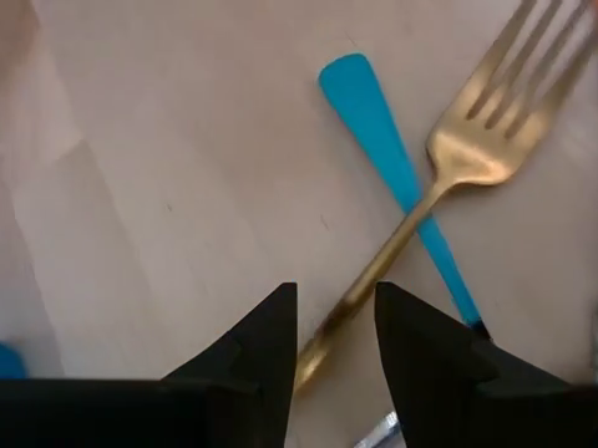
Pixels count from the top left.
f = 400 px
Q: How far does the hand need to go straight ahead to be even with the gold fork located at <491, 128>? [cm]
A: Approx. 2.6cm.
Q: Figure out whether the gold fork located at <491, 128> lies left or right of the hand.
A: Right.
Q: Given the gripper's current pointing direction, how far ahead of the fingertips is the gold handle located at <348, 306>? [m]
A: Approx. 0.010m.
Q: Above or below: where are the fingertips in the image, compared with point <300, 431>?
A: Above.
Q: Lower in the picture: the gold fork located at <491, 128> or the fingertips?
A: The fingertips.
